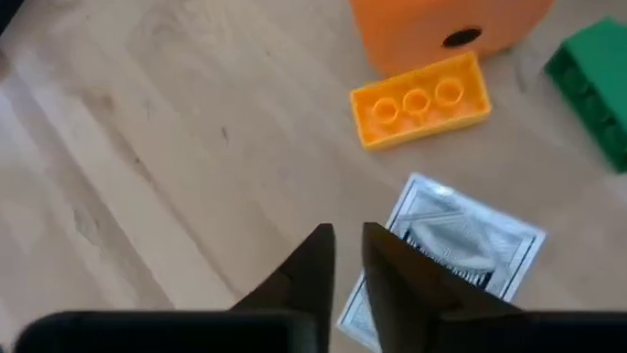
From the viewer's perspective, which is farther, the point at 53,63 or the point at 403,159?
the point at 53,63

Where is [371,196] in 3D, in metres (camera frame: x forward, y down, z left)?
(0.205, 0.012, -0.033)

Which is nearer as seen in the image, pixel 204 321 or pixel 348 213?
pixel 204 321

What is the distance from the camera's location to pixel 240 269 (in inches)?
9.01

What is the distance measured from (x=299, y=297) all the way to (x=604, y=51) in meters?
0.169

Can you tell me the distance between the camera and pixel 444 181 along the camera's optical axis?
192mm

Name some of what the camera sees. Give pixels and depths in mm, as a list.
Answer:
- orange dotted die (455, 14): 137 mm
- green plastic block (610, 91): 146 mm
- white printed card (456, 255): 169 mm

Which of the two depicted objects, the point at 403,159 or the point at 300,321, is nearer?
the point at 300,321

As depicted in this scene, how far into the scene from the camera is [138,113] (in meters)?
0.267

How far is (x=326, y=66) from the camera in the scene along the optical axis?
0.724 feet

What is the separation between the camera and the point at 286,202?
22.2 centimetres

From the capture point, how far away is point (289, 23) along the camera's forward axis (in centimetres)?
23.1

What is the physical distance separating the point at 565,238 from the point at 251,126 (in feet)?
0.611

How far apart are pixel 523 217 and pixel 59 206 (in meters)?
0.333

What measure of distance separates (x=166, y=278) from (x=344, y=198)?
140mm

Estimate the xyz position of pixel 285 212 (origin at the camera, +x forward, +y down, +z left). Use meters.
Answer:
(0.222, 0.022, 0.018)

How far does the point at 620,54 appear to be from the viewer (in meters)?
0.146

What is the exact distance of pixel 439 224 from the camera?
173mm
